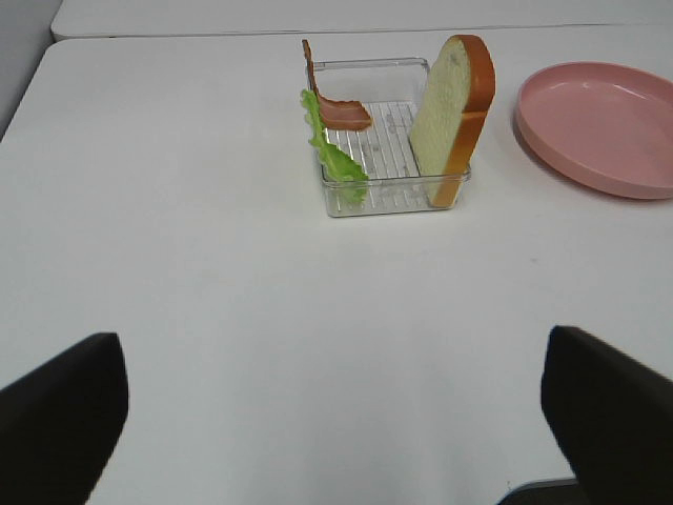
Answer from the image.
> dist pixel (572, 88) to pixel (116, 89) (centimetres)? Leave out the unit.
53.0
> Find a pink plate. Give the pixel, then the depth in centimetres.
(599, 137), 56.3cm
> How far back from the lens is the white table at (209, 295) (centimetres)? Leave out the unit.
42.5
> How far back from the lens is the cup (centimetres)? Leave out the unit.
Cup not found.
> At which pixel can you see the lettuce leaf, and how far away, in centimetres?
(326, 158), 47.3cm
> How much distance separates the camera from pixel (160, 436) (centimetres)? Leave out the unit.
35.0
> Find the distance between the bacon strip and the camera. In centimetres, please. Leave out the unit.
58.1
